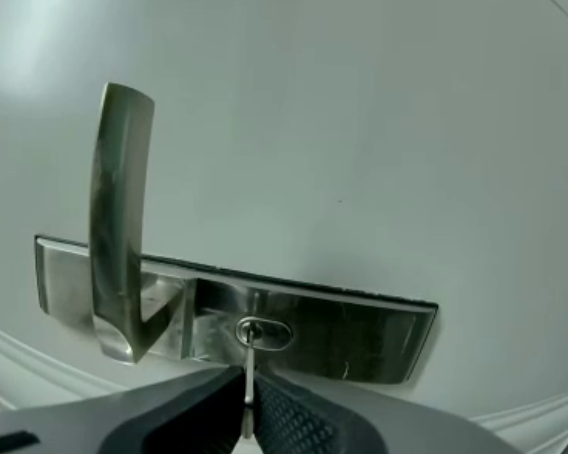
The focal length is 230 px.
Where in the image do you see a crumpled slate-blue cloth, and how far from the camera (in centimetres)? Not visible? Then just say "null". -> null
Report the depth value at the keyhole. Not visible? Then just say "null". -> The camera is 14.2 centimetres from the keyhole.
